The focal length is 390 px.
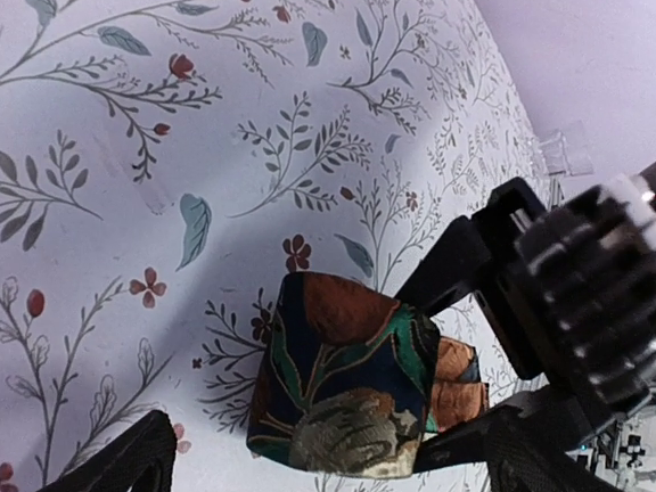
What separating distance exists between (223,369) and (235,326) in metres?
0.017

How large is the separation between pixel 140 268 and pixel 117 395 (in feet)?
0.141

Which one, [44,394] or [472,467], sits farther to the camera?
[472,467]

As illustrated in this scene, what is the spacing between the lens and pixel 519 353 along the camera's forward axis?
15.3cm

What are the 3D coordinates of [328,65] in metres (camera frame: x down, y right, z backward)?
(-0.102, 0.000, -0.204)

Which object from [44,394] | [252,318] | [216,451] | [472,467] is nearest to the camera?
[44,394]

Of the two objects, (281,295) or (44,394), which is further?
(281,295)

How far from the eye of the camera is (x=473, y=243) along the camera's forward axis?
0.420 feet

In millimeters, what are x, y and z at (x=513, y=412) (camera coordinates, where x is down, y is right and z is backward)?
(43, 48, -87)

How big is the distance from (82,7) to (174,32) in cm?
4.1

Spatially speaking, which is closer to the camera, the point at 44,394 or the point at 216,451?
the point at 44,394

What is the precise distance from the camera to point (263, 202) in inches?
6.29

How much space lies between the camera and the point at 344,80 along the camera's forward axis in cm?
21.2

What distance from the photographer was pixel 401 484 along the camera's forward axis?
7.80 inches

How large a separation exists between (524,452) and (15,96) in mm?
175

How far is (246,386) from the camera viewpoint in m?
0.141

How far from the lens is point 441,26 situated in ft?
1.141

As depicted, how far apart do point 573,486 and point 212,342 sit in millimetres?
120

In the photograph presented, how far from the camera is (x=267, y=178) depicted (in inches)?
6.41

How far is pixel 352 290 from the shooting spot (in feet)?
0.408

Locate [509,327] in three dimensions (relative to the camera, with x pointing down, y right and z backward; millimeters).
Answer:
(37, 81, -158)

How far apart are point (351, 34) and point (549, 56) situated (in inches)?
19.27

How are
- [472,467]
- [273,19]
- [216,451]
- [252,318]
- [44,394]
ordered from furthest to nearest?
[472,467]
[273,19]
[252,318]
[216,451]
[44,394]
